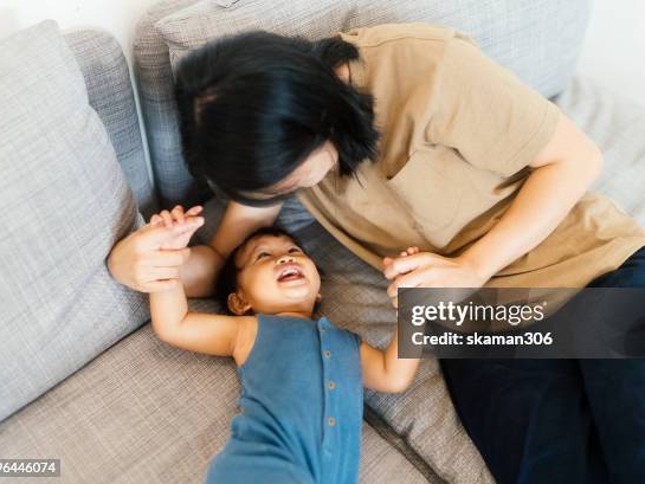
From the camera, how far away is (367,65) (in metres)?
0.93

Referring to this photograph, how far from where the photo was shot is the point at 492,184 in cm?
101

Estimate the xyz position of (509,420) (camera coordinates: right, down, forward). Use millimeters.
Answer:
(304, 291, 983)

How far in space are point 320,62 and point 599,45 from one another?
1623 millimetres

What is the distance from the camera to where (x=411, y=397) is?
1.07m

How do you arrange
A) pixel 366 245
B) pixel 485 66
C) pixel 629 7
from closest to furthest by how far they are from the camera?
pixel 485 66
pixel 366 245
pixel 629 7

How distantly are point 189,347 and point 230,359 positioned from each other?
0.07 m

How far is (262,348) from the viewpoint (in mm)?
996

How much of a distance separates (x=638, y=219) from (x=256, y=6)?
2.97 feet

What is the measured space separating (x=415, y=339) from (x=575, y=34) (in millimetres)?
889

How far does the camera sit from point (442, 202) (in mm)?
1003

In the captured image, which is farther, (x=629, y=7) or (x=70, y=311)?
(x=629, y=7)

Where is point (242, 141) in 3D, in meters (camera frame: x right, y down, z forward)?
(-0.10, -0.12, 0.75)

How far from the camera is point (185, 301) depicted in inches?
40.6

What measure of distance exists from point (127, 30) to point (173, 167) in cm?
27

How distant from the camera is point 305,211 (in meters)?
1.27

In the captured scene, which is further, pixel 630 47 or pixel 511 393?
pixel 630 47

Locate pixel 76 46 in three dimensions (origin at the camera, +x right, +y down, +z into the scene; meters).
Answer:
(-0.39, -0.31, 0.98)

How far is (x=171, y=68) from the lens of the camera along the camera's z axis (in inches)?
42.4

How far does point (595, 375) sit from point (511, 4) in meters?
0.77

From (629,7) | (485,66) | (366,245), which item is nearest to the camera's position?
(485,66)

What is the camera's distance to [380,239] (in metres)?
1.13
